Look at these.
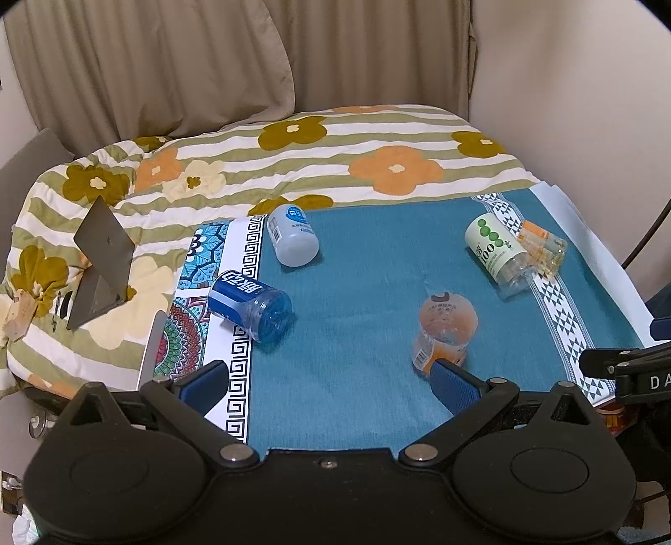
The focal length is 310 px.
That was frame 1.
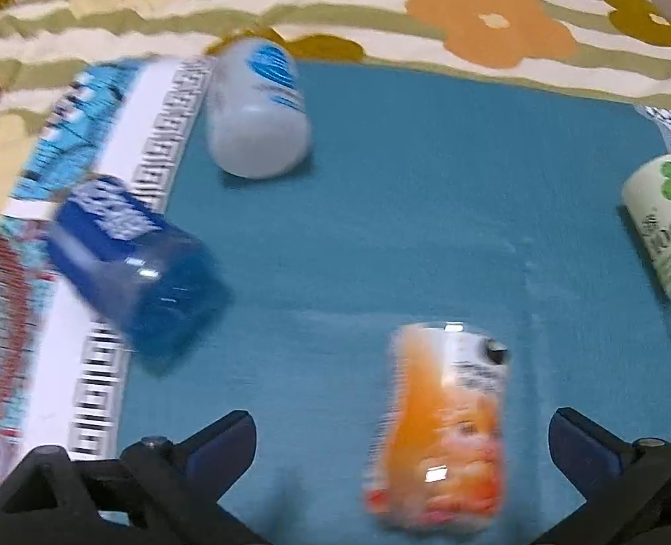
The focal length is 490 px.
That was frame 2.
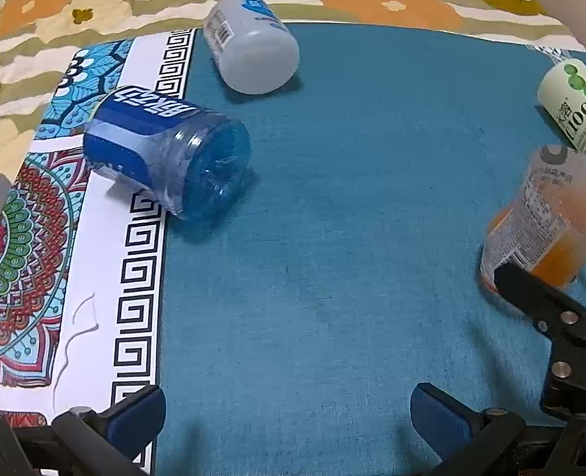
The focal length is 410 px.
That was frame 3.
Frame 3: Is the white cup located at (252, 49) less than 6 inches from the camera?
no

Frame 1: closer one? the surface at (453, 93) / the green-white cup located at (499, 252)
the green-white cup located at (499, 252)

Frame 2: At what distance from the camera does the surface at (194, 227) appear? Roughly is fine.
12 inches

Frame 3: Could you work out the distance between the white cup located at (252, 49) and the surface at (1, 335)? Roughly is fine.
10 inches

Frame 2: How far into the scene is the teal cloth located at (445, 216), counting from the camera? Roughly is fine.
12 inches

